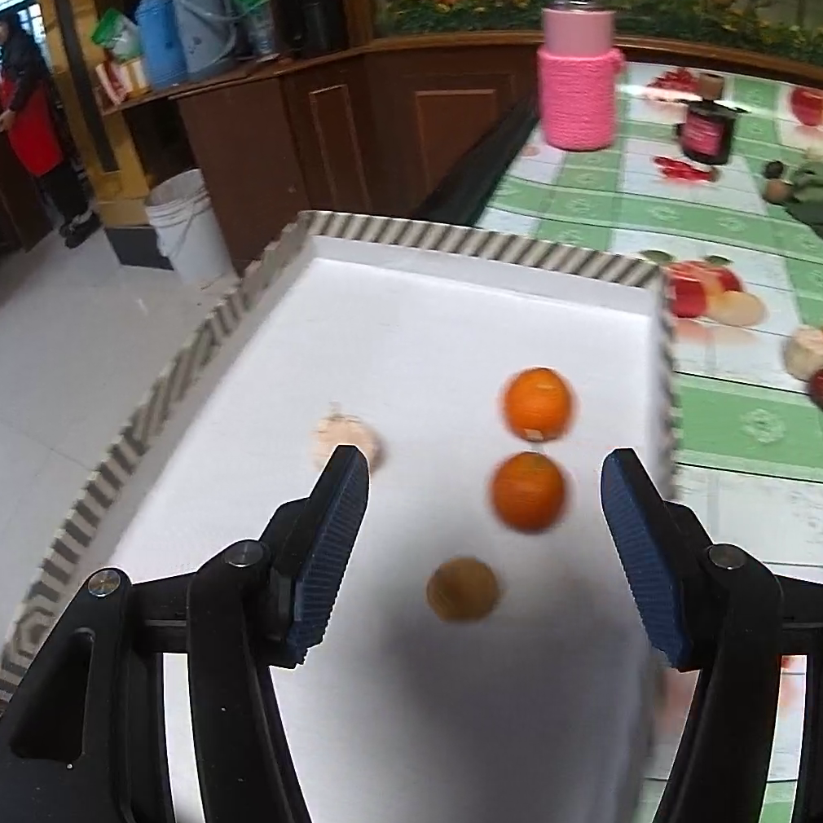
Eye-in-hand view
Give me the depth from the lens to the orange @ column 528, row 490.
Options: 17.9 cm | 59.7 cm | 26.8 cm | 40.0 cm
17.9 cm
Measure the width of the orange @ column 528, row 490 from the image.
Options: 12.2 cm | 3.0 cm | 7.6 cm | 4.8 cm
3.0 cm
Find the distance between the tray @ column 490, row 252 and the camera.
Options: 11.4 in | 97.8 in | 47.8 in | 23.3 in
11.4 in
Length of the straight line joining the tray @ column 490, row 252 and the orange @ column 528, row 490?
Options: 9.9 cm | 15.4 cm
15.4 cm
